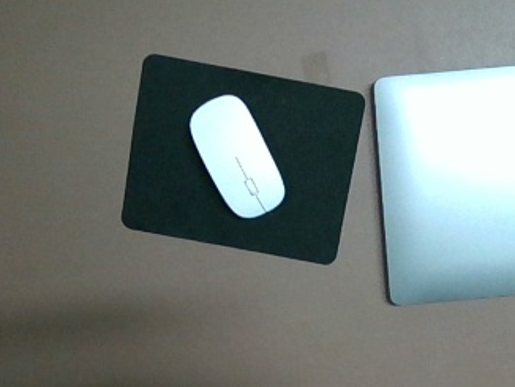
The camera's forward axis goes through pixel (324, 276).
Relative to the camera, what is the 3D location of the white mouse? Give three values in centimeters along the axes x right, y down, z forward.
(-8.4, -12.0, 54.9)
